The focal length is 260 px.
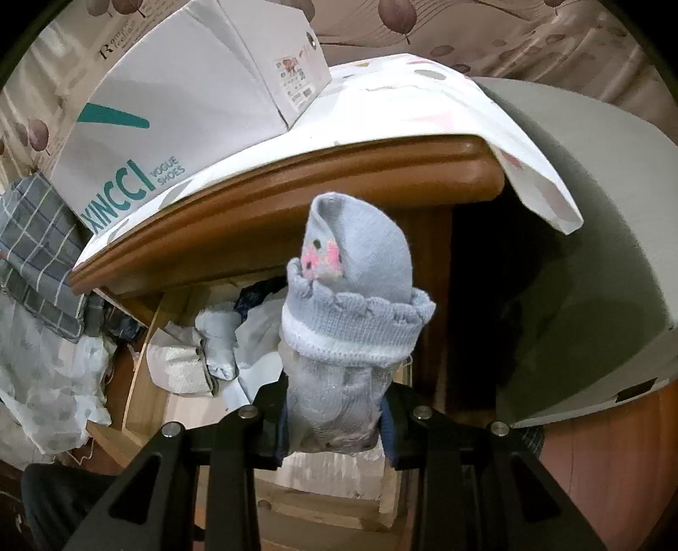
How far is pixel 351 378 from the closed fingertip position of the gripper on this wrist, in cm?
4.8

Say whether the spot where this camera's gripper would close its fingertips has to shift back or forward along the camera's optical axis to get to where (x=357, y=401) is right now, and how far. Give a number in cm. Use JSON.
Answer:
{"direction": "back", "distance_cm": 4.3}

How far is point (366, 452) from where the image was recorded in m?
0.220

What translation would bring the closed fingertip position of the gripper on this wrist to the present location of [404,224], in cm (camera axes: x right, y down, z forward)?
(4.0, -7.7, 1.7)

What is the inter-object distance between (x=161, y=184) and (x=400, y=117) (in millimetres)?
182

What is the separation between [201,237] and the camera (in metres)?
0.126

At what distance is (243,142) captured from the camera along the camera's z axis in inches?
5.40

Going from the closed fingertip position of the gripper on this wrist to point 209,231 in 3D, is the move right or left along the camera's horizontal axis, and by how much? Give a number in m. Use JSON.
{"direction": "left", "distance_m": 0.067}

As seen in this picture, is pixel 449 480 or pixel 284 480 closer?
pixel 449 480

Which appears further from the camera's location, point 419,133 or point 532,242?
point 532,242

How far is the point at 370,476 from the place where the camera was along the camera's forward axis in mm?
206

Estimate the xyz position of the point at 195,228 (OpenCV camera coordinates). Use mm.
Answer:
(-76, -35, 125)

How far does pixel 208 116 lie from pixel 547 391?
343mm

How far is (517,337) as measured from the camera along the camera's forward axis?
0.802 feet

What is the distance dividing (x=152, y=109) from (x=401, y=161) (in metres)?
0.162

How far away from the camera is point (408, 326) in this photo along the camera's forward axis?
7.7 centimetres

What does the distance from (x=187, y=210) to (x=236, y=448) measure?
12.1 centimetres

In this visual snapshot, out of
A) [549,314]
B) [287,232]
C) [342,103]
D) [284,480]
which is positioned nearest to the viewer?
[287,232]

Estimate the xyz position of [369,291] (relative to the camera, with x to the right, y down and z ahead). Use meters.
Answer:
(0.010, 0.000, 0.078)

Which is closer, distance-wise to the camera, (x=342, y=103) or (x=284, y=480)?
(x=342, y=103)

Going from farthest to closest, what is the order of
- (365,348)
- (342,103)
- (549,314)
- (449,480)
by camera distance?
(549,314) > (342,103) > (365,348) > (449,480)

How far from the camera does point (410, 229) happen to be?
0.492 ft

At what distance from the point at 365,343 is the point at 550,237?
198 millimetres

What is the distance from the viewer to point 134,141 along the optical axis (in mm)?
126

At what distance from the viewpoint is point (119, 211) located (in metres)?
0.188

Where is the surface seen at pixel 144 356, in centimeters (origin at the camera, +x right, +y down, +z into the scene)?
(-28.4, 9.5, 30.6)

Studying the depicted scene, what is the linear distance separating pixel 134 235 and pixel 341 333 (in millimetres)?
170
